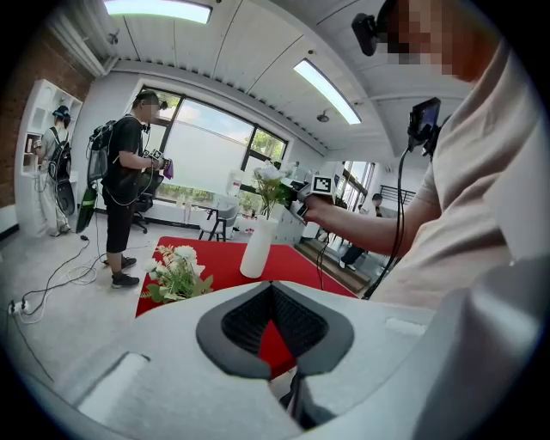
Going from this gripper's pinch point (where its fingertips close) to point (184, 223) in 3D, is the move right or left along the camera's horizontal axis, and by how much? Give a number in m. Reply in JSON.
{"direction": "left", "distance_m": 1.769}

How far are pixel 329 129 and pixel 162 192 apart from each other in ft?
12.597

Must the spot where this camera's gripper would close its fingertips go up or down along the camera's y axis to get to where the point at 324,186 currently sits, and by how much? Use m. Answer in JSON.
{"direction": "up", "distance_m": 0.146}

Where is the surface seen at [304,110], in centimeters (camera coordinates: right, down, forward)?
(63.3, -210.7, 208.2)

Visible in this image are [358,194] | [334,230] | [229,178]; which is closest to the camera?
[334,230]

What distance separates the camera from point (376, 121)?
53.76 inches

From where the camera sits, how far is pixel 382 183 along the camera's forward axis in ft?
14.133

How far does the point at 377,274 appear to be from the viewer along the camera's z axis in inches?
98.55

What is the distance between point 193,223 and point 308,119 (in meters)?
3.242

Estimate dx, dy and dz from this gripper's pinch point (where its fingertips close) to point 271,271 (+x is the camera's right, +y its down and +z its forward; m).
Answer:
(-0.013, 0.196, 0.460)

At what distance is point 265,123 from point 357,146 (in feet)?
7.443

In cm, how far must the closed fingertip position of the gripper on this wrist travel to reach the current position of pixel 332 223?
29.3

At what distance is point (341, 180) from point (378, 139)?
215.4 cm

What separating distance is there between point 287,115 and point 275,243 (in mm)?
2961

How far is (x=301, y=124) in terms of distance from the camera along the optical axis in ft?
8.619

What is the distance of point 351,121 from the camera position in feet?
4.798

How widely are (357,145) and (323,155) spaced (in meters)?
1.027

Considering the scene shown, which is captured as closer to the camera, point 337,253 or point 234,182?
point 234,182

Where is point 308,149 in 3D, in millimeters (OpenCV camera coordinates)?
(985, -1851, 3190)

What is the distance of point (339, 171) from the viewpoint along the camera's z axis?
3947mm

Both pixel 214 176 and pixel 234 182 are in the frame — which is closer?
pixel 234 182

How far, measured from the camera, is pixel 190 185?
2477 millimetres

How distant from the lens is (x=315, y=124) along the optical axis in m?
2.427

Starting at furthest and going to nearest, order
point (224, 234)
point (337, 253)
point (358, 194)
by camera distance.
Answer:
point (358, 194), point (337, 253), point (224, 234)

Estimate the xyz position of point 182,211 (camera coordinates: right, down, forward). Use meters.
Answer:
(-1.750, -0.117, 2.249)

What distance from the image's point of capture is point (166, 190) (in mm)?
2244

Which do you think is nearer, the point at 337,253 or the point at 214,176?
the point at 214,176
